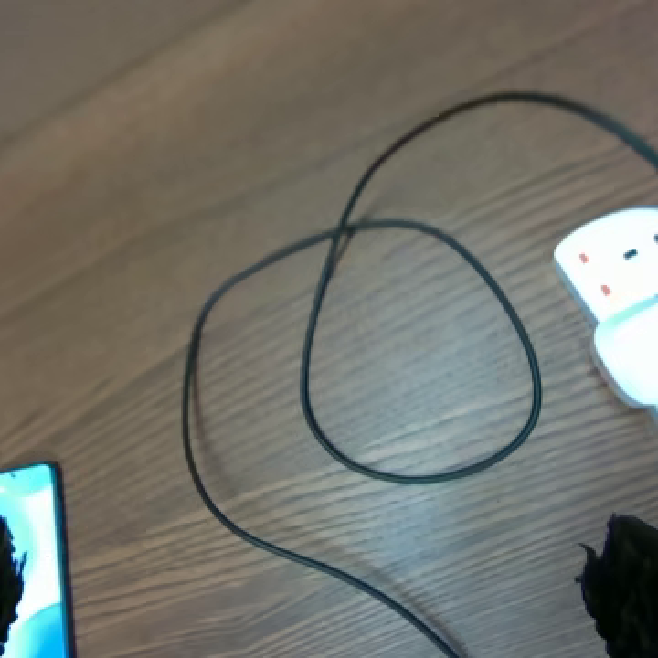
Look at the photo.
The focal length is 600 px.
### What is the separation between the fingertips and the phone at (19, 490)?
42.9 centimeters.

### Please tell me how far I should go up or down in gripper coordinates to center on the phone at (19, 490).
Down by 22.9 centimeters.

